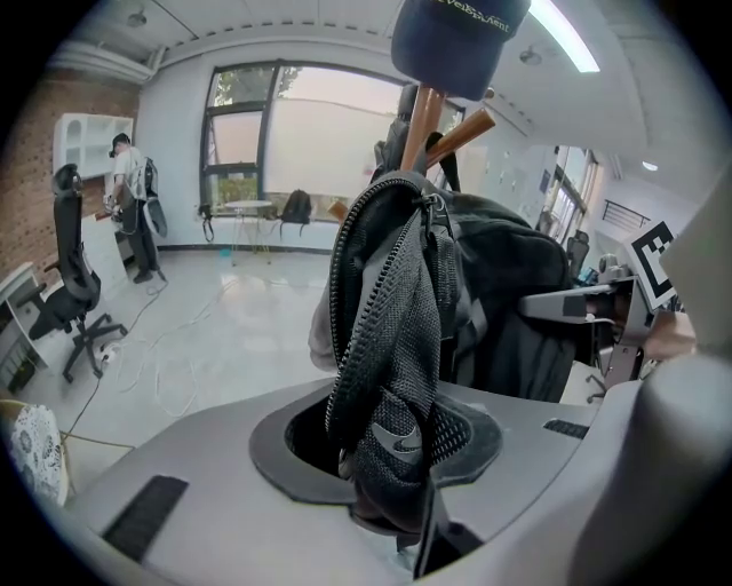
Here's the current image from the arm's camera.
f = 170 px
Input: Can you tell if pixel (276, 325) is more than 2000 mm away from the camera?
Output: No
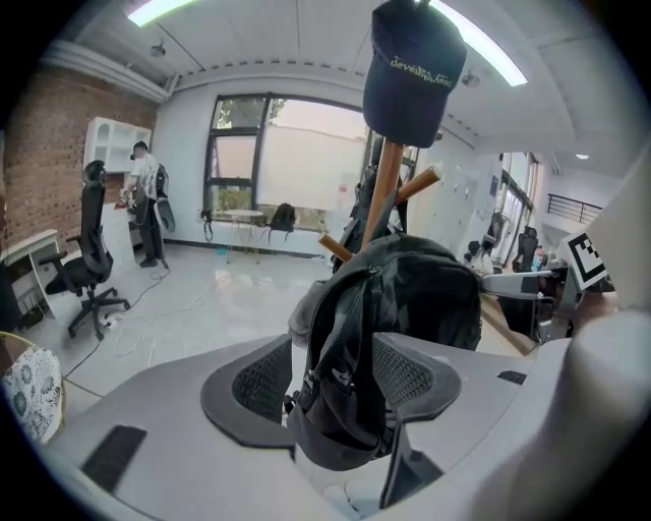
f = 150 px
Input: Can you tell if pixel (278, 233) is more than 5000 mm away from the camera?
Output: No
